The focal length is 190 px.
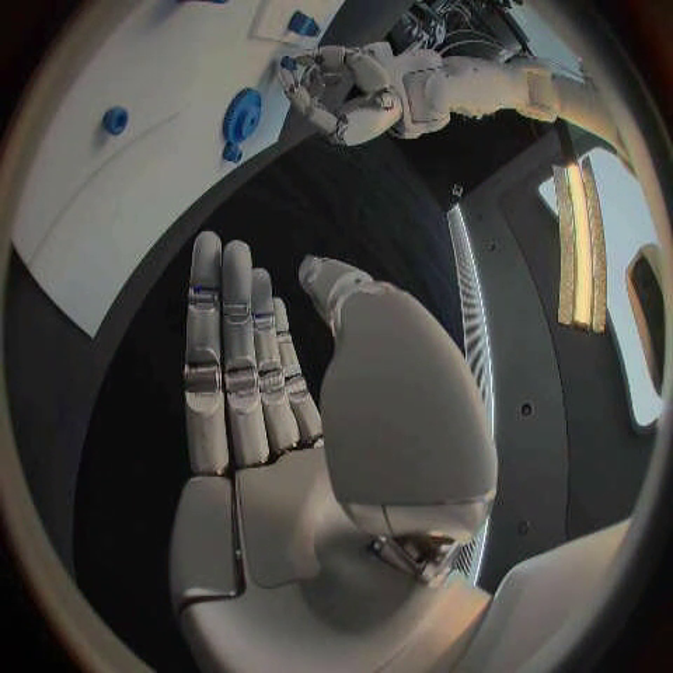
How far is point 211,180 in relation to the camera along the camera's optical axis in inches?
7.63

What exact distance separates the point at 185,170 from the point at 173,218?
0.163 feet

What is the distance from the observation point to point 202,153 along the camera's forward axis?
0.147 meters

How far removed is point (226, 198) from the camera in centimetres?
28.4

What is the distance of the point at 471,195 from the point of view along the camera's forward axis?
1.967 metres

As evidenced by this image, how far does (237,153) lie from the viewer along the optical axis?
18.9cm

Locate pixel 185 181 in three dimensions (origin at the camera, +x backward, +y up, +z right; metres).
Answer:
(-0.149, 0.140, -0.166)

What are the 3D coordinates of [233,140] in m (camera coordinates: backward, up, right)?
(-0.169, 0.194, -0.123)

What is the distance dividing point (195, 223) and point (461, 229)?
287.4cm

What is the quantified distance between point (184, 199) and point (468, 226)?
2860mm

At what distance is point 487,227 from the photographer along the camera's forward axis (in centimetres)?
166.3

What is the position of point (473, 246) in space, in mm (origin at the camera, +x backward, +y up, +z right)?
(-1840, 876, 1737)

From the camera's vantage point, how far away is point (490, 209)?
5.402 feet

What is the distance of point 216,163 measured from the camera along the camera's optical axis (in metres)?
0.182

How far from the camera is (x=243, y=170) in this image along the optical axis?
0.294 meters
